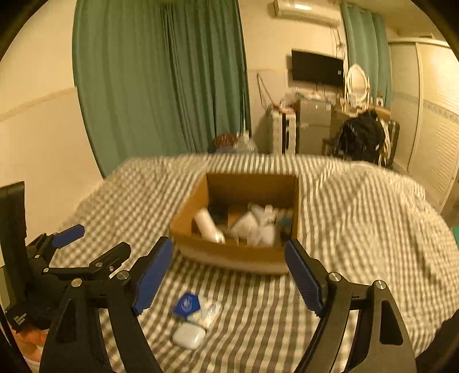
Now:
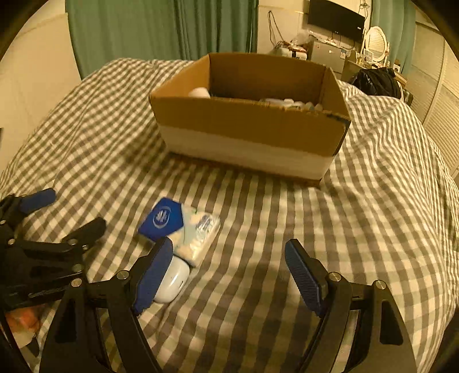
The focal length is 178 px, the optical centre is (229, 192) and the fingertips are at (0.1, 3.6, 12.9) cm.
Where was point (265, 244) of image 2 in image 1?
[248, 317]
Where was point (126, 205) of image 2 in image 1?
[161, 294]
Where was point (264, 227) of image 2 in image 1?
[248, 307]
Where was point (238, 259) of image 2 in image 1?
[233, 326]
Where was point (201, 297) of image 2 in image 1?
[213, 345]
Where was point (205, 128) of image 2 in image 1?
[208, 250]
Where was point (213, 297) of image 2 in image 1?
[219, 345]
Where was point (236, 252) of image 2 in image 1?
[232, 322]
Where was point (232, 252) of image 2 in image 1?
[229, 322]
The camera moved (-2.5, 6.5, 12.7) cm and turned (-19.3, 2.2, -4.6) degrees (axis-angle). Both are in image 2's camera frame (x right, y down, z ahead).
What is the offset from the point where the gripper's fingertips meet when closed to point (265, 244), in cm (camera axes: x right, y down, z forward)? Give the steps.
Same point in image 1: (248, 317)
Lens distortion: large, but it has little effect on this depth
With the camera's turn undone = (248, 317) rotated by (19.3, -2.2, 4.6) degrees = (232, 243)
Shift in x = 232 - 265 = -33 px
Pixels from centre = 232 - 229 = 3 px
Depth = (focal length * move right - pixels from centre * move ahead) / shift = (178 * (-2.5) - 3 * 12.7) / (-33) = (-445 - 38.1) / (-33) = -483.1 / (-33) = 14.6 cm
Right of the camera ~ 3.1 cm
Down from the camera ~ 4.4 cm
Offset = (right, down, depth) - fingertips = (3.1, 4.4, 14.6) - (0.1, 3.6, 12.9) = (3.0, 0.8, 1.7) cm
Would the fingertips close on that exact spot? maybe
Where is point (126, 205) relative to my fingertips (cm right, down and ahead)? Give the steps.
Same point in image 1: (161, 294)
Lens distortion: too large to triangulate
Depth by eye ~ 20.1 cm
Right of the camera ~ -13.2 cm
Down from the camera ~ 1.7 cm
Offset = (right, down, depth) - fingertips = (-13.2, 1.7, 20.1) - (0.1, 3.6, 12.9) = (-13.3, -1.9, 7.2) cm
Would the fingertips close on that exact spot? no
